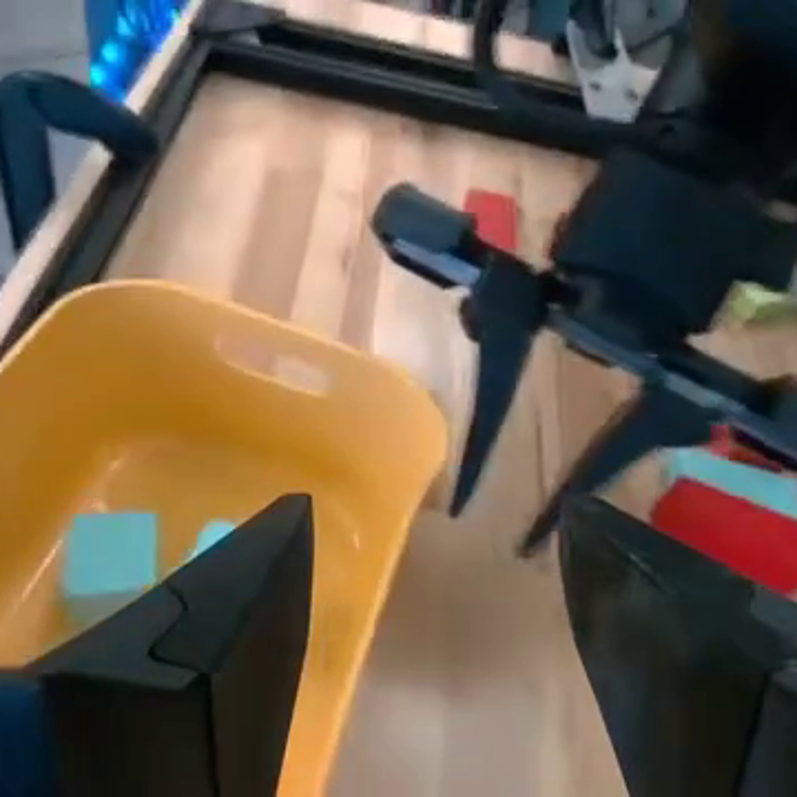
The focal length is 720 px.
Q: Do we move right or left to line up with the red block at (729, 521)?
A: Right
Q: Robot, how far forward along the approach axis is the red block at (729, 521) from your fingertips (cm)?
A: 17.6 cm
